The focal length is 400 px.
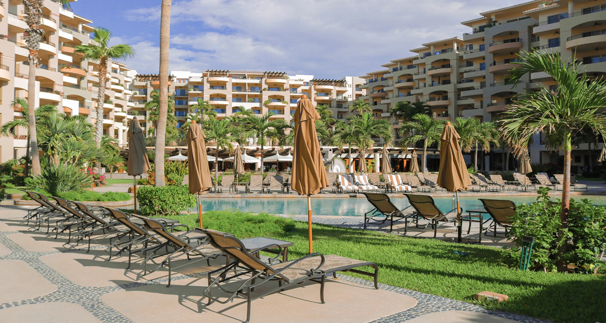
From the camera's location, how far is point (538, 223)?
5293 millimetres

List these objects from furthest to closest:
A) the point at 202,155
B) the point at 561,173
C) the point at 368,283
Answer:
the point at 561,173 → the point at 202,155 → the point at 368,283

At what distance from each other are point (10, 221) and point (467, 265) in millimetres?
10647

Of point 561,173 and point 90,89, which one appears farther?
point 90,89

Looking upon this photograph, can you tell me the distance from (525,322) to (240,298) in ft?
8.89

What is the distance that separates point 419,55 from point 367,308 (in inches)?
2594

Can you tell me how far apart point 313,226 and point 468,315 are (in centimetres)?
607

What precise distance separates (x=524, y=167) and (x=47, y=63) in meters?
44.5

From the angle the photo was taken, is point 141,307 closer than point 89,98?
Yes

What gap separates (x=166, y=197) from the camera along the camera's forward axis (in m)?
10.6

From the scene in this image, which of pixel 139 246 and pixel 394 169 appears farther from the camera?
pixel 394 169

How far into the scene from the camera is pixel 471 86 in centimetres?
5569

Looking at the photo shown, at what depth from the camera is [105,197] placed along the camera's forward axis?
13.9 metres

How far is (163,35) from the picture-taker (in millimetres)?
12125

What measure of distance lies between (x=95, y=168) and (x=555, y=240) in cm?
2803

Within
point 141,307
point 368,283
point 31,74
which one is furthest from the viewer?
point 31,74

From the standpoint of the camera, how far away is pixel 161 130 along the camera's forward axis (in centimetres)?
1177

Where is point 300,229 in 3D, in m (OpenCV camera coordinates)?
(-0.05, 1.52, 9.04)

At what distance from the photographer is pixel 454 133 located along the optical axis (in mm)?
8477

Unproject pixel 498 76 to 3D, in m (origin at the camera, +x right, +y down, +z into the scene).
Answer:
(24.92, -10.80, 51.41)

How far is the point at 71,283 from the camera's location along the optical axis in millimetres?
4781

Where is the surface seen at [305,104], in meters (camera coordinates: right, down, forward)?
(0.03, -0.79, 5.61)

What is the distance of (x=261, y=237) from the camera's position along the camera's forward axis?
18.6 feet
